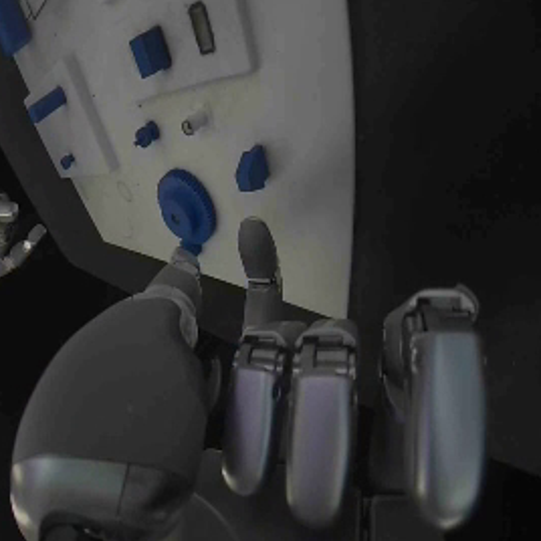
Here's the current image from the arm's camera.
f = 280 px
> I need the actual distance from the spot at pixel (223, 204) to the spot at pixel (174, 85), not the on-screen one. Use m.
0.087 metres
> I need the actual distance from the spot at pixel (237, 63) to the spot at pixel (166, 146), not the on-screen one. Use m.
0.105 metres
> I need the actual distance from the spot at pixel (134, 152) to the spot at pixel (277, 223), not the on-screen one. Use m.
0.153 metres
> What distance is the spot at pixel (237, 63) from the camera at? Use m.
0.138 metres
> Does the spot at pixel (336, 57) appear deeper in the image than the spot at pixel (166, 146)? Write 1 for yes and 0 for no.
0
